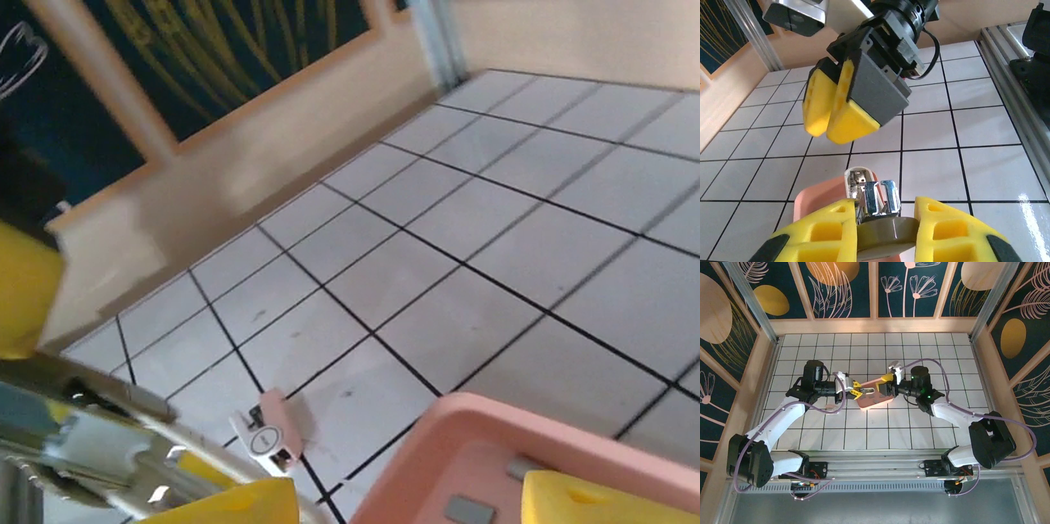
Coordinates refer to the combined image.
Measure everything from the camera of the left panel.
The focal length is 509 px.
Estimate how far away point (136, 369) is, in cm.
51.3
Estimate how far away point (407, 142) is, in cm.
65.4
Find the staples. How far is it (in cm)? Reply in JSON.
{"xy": [469, 512], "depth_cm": 28.1}
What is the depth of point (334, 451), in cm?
35.1
